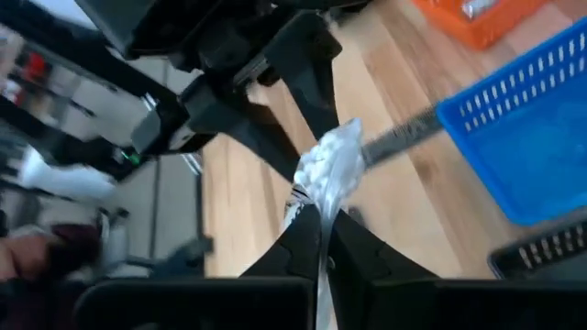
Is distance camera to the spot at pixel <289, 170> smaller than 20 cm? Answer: yes
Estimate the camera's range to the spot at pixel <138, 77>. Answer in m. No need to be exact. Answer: 0.48 m
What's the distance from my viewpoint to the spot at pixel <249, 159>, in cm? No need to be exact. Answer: 46 cm
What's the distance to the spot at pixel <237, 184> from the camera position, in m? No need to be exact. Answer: 0.46 m
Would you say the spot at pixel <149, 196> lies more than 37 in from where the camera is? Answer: yes
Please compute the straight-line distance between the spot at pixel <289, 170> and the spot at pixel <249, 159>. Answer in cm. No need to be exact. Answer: 30 cm
